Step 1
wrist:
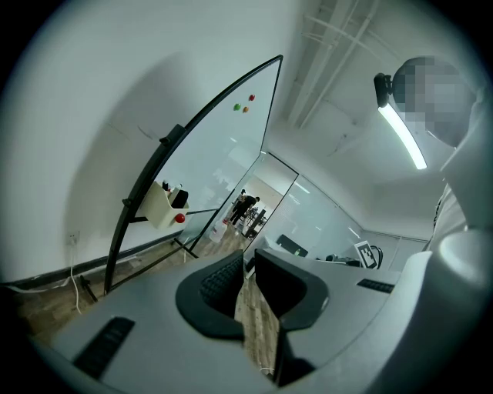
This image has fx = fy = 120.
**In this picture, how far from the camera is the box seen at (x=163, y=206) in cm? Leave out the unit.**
28.0

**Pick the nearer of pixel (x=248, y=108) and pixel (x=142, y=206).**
pixel (x=142, y=206)

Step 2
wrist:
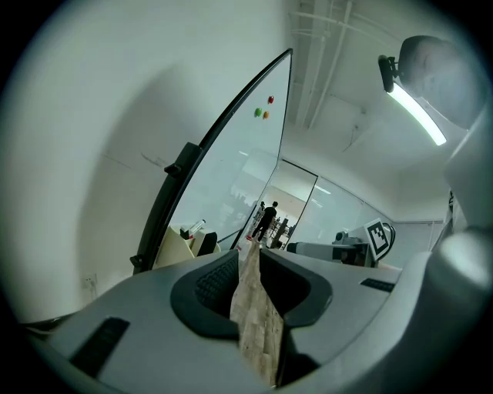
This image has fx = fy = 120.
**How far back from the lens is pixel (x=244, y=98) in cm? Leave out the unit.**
23.5

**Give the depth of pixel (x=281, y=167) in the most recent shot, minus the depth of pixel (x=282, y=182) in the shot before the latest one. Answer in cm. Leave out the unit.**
-53.2

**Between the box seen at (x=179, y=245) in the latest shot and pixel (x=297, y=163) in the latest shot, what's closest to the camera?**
box seen at (x=179, y=245) in the latest shot

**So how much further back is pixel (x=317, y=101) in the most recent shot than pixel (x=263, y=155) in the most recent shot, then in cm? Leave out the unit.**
103.3

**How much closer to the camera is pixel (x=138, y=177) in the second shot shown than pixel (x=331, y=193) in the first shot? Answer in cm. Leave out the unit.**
225.3

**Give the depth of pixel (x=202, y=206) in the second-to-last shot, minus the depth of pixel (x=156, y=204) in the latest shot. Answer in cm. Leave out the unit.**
63.6

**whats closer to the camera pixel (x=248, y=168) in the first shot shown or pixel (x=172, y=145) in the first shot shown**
pixel (x=172, y=145) in the first shot shown

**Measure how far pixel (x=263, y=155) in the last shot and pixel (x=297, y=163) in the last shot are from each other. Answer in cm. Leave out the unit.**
198.0

